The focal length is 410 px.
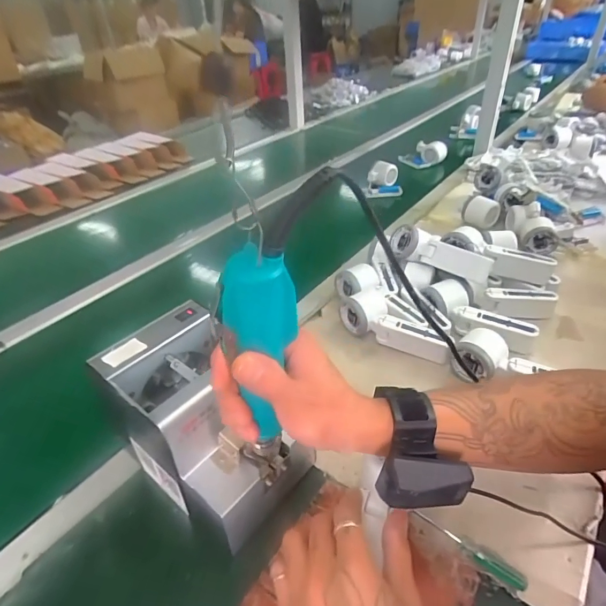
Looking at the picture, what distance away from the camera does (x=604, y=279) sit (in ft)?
2.30

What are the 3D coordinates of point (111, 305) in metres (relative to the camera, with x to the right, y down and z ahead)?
(-0.333, 0.004, 0.716)

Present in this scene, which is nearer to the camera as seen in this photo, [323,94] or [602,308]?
[602,308]

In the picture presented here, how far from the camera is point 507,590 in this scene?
0.35m

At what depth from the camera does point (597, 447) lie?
1.073ft

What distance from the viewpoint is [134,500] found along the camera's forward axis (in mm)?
418

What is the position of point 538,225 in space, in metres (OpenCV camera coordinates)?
(0.416, -0.137, 0.728)

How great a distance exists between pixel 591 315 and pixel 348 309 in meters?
0.37

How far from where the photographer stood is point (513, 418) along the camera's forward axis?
327mm

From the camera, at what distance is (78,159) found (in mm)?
1166

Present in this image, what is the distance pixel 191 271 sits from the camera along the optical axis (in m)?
0.76

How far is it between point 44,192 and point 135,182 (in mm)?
236

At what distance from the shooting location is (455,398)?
336 millimetres

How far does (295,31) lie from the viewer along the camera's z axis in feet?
3.95

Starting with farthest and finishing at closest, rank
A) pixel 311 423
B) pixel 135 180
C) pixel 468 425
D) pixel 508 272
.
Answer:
pixel 135 180 > pixel 508 272 > pixel 468 425 > pixel 311 423

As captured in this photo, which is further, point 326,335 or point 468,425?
point 326,335

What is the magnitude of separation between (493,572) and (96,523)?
0.37 meters

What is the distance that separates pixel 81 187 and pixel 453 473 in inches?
43.85

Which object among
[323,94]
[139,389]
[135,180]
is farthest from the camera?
[323,94]

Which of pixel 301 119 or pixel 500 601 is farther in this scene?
pixel 301 119

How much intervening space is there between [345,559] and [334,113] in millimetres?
1762

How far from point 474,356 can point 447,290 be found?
0.445ft

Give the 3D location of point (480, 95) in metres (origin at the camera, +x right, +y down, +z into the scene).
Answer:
(0.782, -0.911, 1.812)
